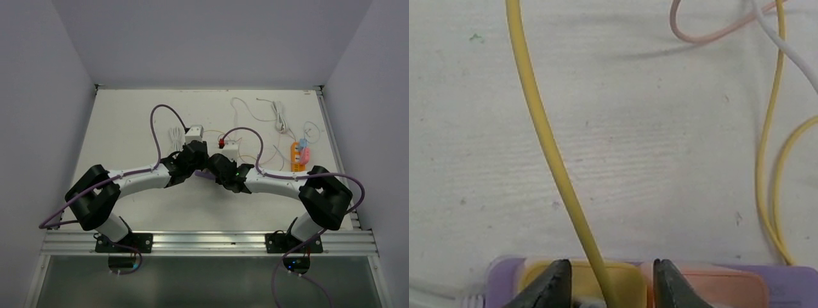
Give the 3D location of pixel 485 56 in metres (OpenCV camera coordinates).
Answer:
(-0.060, -0.046, 0.231)

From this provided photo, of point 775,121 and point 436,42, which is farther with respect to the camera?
point 775,121

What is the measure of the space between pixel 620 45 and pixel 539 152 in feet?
0.233

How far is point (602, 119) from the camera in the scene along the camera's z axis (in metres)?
0.240

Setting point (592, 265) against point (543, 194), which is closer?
point (592, 265)

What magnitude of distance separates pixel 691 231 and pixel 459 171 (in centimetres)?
11.7

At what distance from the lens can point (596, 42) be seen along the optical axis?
0.810 ft

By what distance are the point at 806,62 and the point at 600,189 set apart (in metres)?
0.148

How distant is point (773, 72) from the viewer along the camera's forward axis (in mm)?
272

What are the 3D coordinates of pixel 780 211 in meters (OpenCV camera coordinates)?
(0.093, 0.032, 0.257)

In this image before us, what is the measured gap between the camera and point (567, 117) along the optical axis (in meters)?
0.236

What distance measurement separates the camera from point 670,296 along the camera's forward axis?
10.9 centimetres

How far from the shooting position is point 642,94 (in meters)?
0.248

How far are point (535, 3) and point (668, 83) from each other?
7.8 centimetres

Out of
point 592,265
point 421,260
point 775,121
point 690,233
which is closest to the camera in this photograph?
point 592,265

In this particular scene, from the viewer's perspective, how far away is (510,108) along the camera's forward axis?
22.9cm

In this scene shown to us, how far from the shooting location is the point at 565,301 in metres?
0.128

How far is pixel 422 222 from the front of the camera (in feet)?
0.691

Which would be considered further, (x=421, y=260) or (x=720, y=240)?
(x=720, y=240)

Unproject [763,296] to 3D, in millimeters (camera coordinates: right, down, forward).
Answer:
(54, 51, 165)

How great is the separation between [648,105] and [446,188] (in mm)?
106

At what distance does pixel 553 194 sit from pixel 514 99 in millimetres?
49

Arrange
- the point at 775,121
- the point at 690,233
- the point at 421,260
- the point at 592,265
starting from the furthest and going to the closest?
the point at 775,121
the point at 690,233
the point at 421,260
the point at 592,265
